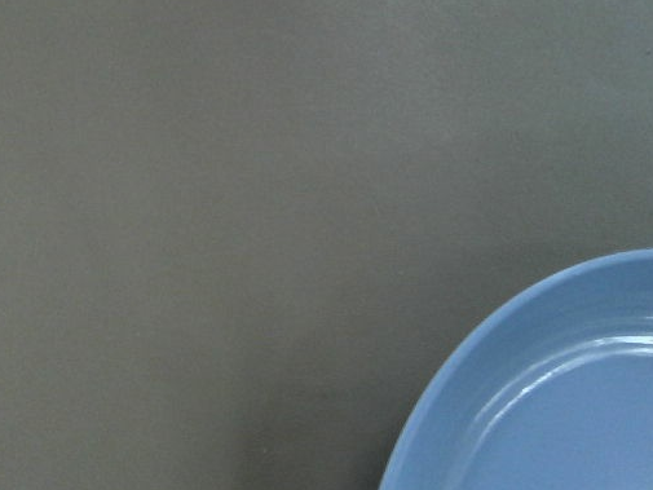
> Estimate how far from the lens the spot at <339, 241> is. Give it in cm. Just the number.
19.7
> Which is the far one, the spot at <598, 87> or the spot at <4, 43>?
spot at <598, 87>
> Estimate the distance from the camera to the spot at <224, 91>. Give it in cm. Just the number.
20.2
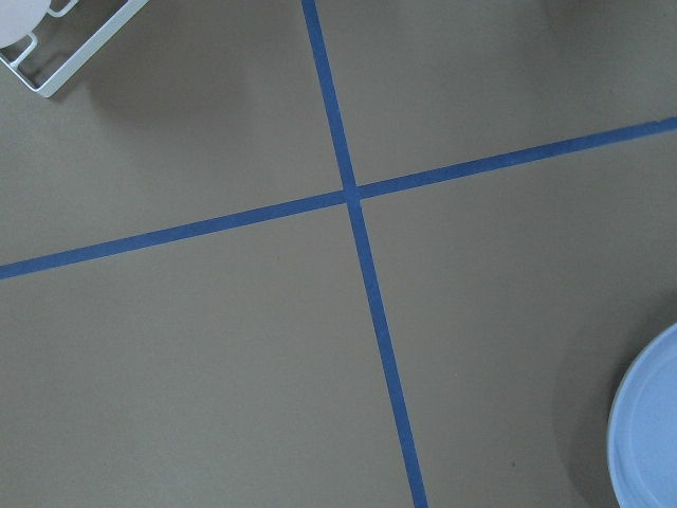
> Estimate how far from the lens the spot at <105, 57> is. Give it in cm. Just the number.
37.2
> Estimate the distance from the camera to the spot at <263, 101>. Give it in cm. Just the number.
37.1
